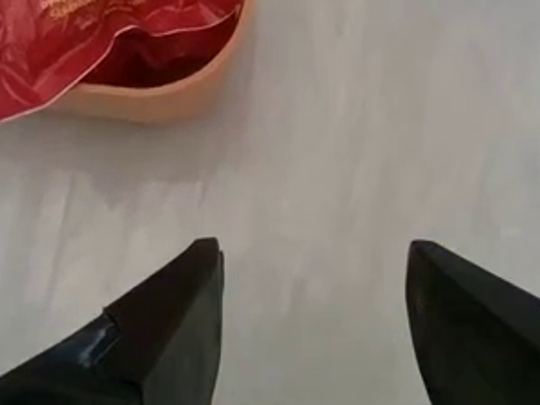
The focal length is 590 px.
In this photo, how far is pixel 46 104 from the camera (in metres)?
0.14

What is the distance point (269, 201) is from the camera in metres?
0.21

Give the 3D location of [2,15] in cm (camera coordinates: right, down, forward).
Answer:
(-6.7, -4.6, 14.1)

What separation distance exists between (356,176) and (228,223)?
49mm

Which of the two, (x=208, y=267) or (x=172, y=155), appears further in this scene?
(x=172, y=155)

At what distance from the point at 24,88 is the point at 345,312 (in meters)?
0.13

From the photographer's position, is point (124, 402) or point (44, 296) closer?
point (124, 402)

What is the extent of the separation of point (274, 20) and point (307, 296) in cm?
10.3

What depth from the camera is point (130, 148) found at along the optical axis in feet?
0.69

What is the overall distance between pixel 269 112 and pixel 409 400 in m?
0.11

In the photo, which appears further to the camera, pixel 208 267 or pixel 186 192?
pixel 186 192

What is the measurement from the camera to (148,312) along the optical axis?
76mm

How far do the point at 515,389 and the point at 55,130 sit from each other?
0.593 feet

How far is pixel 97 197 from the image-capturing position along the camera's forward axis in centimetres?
20.6

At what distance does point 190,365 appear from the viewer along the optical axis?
7.9 cm

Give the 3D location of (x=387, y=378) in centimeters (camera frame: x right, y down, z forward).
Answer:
(3.9, 5.9, 20.3)

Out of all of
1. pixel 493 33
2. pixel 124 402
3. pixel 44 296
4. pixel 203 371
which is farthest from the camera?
pixel 493 33

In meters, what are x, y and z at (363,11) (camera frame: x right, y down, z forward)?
(0.036, -0.073, 0.224)

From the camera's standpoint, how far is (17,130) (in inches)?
8.18

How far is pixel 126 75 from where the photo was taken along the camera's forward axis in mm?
168

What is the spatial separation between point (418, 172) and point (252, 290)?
7.3 centimetres

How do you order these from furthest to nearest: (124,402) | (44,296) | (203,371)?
(44,296)
(203,371)
(124,402)

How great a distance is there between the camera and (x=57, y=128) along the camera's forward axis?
0.21 metres
